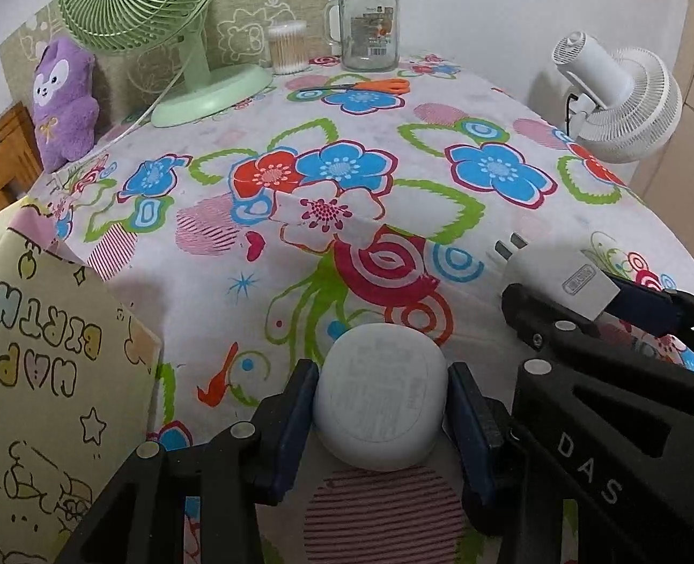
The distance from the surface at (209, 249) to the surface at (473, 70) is 0.61 metres.
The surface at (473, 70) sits 0.52 metres from the camera.
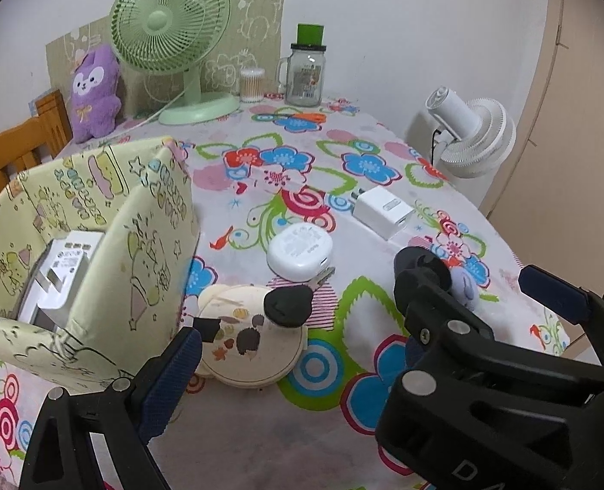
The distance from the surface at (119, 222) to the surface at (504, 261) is 0.34 metres.
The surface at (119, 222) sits 0.10 metres from the camera.
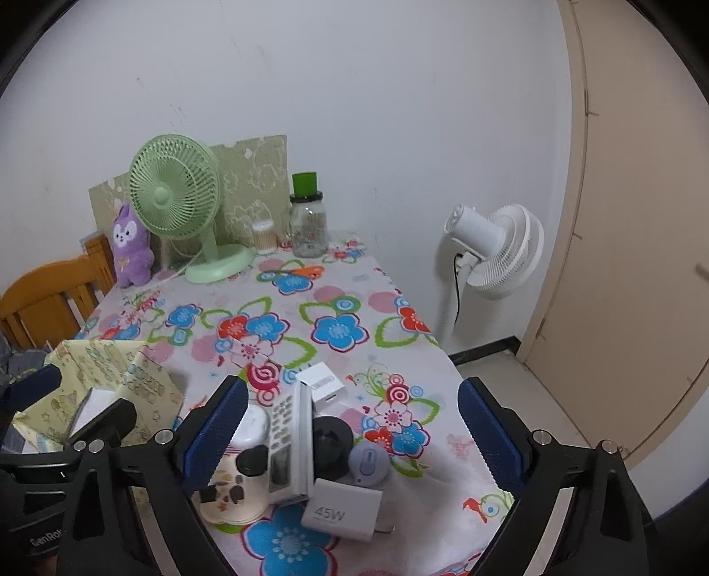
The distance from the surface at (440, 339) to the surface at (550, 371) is 0.61 metres.
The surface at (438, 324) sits 1.03 metres from the camera.
